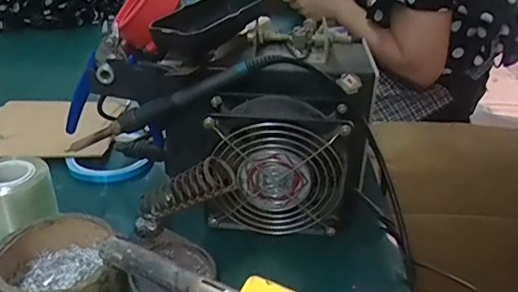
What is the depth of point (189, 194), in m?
0.39
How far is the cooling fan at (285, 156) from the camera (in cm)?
42.1
